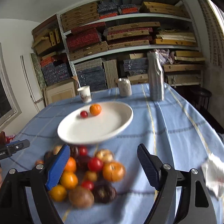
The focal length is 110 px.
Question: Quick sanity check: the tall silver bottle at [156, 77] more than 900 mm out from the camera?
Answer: no

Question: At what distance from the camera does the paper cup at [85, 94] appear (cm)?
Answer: It's about 57.1 cm away.

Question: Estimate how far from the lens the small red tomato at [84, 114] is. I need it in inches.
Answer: It's 16.1 in away.

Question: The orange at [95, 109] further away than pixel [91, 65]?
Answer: no

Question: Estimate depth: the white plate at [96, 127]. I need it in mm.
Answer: 344 mm.

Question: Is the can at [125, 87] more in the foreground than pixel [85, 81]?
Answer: yes

